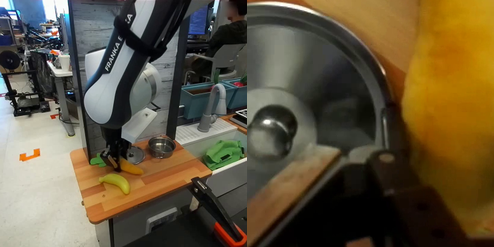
Query: Find out if pixel 406,153 is farther than 20 centimetres from the camera
Answer yes or no.
Result: No
Query: What depth does the camera see the lid seen at 269,109 at (cm)? A rough figure will do. Answer in a sentence.
Result: In this image, the depth of the lid seen at 269,109 is roughly 17 centimetres.
Query: What's the range from the camera to pixel 339,62 (cm)? A rough figure will do. Answer in a sentence.
Result: The depth at pixel 339,62 is 17 centimetres.
Query: Which is at less depth: pixel 280,59 or pixel 489,1? Answer in a sentence.
Result: In this photo, of pixel 280,59 and pixel 489,1, the one closer to the camera is pixel 489,1.
Query: Work out how far the lid seen at 269,109 is from pixel 339,62. Answer in cm. A rough figure will do. Answer in a sentence.
Result: A straight line from the lid seen at 269,109 to pixel 339,62 would be 3 centimetres long.
